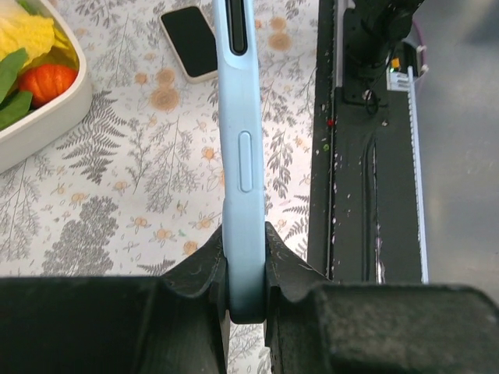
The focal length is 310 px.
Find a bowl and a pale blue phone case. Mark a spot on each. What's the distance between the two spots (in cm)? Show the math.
Bowl: at (52, 120), depth ≈ 39.5 cm
Pale blue phone case: at (239, 114), depth ≈ 8.8 cm
Offset across the image ≈ 26.6 cm
Depth offset = 39.5 - 8.8 = 30.7 cm
Total distance = √(offset across the image² + depth offset²) = √(26.6² + 30.7²) = 40.6 cm
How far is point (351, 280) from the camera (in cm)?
39.5
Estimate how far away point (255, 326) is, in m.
0.37
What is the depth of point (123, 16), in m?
0.52
